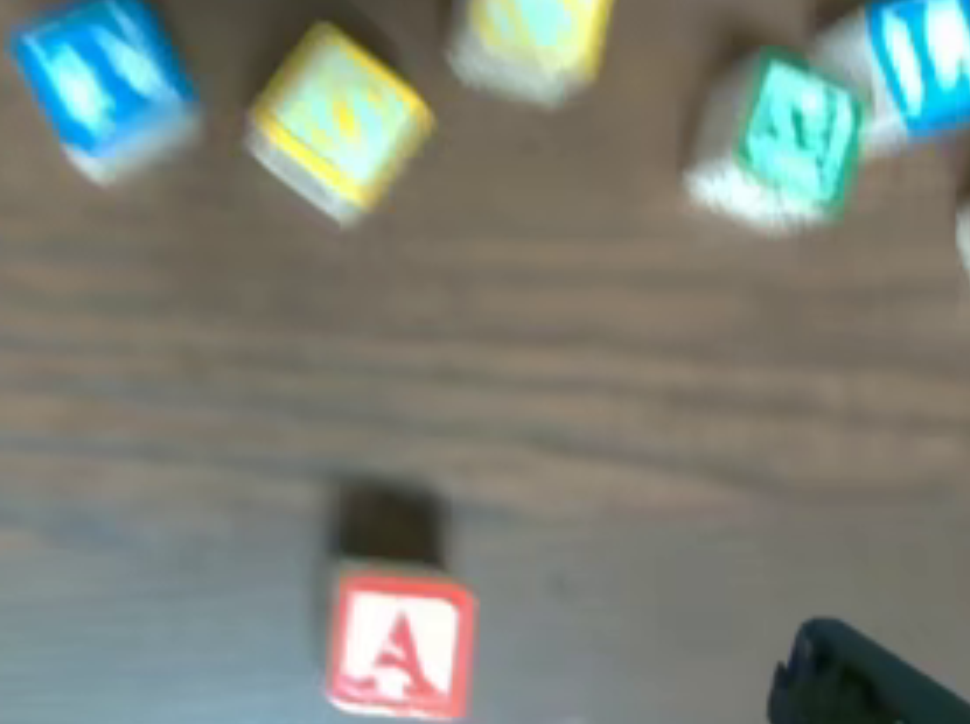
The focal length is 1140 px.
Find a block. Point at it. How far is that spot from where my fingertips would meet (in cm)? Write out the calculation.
Where the fingertips would meet: at (336, 686), depth ≈ 9.5 cm
Block: at (344, 120), depth ≈ 26.2 cm
Ahead = object depth − fingertip depth = 26.2 − 9.5 = 16.7 cm
Right of the fingertips ≈ 0.0 cm
Down from the fingertips ≈ -7.1 cm
Total distance = √(ahead² + right² + down²) = √(16.7² + 0.0² + (-7.1)²) = 18.1 cm
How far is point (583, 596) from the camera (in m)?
0.290
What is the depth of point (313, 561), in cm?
28.2
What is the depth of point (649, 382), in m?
0.298
